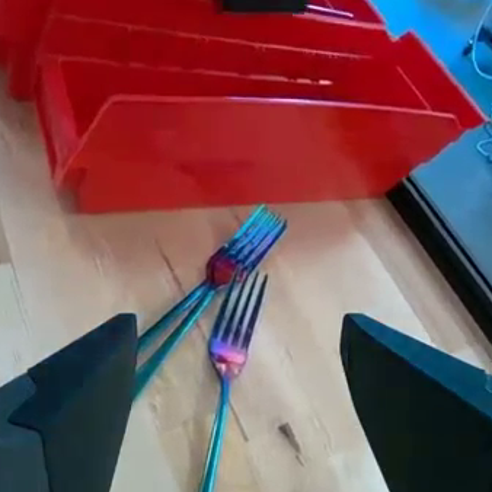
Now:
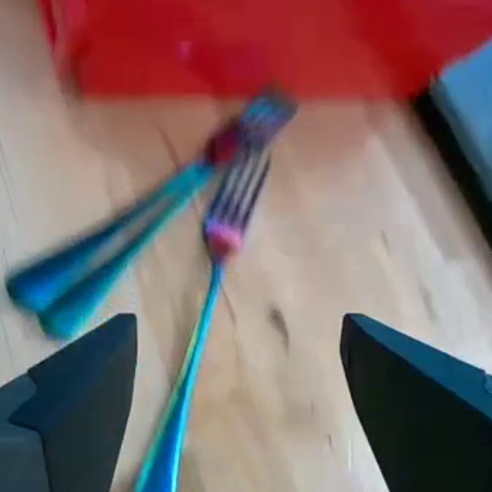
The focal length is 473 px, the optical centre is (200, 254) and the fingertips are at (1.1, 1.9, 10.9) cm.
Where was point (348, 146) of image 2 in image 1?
[334, 245]
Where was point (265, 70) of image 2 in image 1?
[250, 181]
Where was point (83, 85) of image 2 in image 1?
[82, 205]
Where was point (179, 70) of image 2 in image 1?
[171, 187]
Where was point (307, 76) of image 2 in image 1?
[290, 183]
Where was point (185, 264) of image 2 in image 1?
[194, 387]
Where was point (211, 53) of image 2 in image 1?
[199, 170]
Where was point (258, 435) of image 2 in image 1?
out of view
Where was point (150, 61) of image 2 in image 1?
[144, 181]
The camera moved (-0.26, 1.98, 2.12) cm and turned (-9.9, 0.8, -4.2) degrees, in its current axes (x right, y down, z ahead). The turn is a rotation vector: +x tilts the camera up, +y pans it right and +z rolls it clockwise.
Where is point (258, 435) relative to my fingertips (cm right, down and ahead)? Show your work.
Match in image 1: out of view, so can't triangulate
Depth by eye ≈ 21.8 cm
Right of the camera = (x - centre x) × depth / focal length = (258 - 200) × 21.8 / 473 = 2.7 cm
Down from the camera = (y - centre y) × depth / focal length = (435 - 254) × 21.8 / 473 = 8.3 cm
From the fingertips = (right, down, depth) - fingertips = (2.7, 8.3, 21.8) - (1.1, 1.9, 10.9) = (1.6, 6.4, 10.9) cm
Would the fingertips close on that exact spot? no
